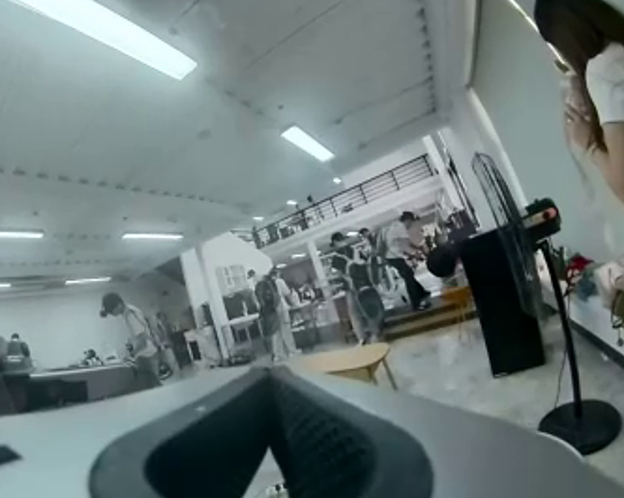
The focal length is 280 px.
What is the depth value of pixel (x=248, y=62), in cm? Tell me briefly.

Pixel (x=248, y=62) sits 194.7 cm from the camera.

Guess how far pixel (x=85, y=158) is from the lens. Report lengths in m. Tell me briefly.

From the viewpoint of this photo, pixel (x=85, y=158) is 2.172 m away.

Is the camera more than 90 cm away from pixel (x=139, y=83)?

Yep

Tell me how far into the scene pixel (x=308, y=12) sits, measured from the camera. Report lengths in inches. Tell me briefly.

Relative to the camera, pixel (x=308, y=12) sits at a depth of 65.3 in.

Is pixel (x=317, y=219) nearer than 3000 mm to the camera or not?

Nope

